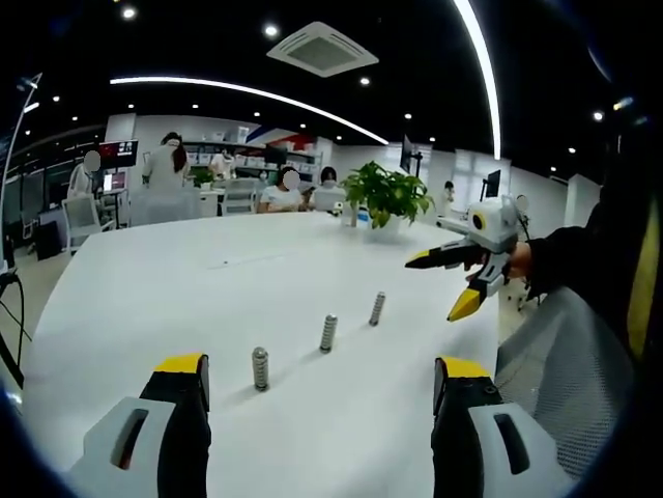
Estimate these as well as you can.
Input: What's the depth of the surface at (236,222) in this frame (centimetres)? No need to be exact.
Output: approximately 96cm
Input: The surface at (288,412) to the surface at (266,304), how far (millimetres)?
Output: approximately 215mm
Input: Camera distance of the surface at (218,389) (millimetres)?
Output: approximately 186mm
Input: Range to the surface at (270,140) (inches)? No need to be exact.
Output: approximately 216in
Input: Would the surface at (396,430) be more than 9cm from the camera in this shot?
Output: yep
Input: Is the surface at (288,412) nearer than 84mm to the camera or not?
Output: nope
